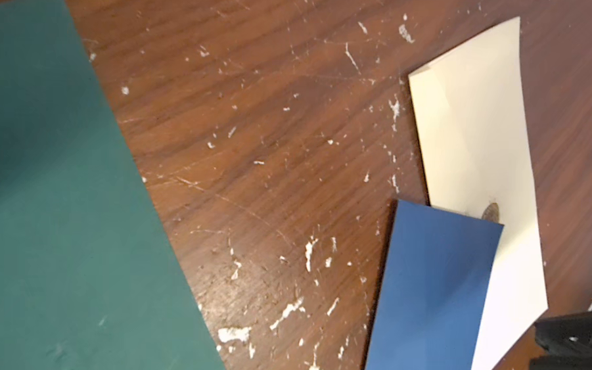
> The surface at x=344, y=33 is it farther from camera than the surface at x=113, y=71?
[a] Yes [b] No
[a] Yes
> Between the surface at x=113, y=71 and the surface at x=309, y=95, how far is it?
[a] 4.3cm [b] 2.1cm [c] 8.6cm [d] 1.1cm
[c] 8.6cm
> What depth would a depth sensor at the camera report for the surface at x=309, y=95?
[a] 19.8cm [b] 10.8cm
[a] 19.8cm
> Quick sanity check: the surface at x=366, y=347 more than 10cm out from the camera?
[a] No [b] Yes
[b] Yes
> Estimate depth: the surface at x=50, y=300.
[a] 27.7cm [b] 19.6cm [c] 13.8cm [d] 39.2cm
[c] 13.8cm
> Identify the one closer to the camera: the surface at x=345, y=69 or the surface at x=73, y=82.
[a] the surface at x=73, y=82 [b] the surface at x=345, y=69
[a] the surface at x=73, y=82
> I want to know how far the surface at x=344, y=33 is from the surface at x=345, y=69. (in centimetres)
1.5cm
